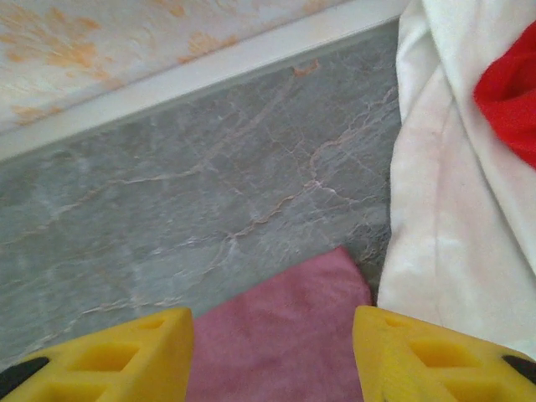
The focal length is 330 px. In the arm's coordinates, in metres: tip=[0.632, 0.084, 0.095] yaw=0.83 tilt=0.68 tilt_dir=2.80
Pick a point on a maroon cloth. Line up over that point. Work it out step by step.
Maroon cloth: pixel (274, 343)
Going straight down, the gripper lands at: (314, 293)
Offset right in the image ≈ -0.021 m
Offset up in the image ≈ -0.025 m
Image right, in the arm's axes = (cos(yaw), sin(yaw)) = (cos(0.83), sin(0.83)) = (0.675, 0.738)
Image up, in the arm's axes = (-sin(yaw), cos(yaw)) = (-0.738, 0.675)
Move = offset right × image right + offset up × image up = -0.021 × (0.675, 0.738) + (-0.025) × (-0.738, 0.675) = (0.004, -0.032) m
New position = tip + move = (0.632, 0.084) + (0.004, -0.032) = (0.636, 0.052) m
Length of the move = √(0.004² + (-0.032)²) = 0.032 m
Lined up before the move (within 0.02 m)? 0.032 ≥ 0.02, so no
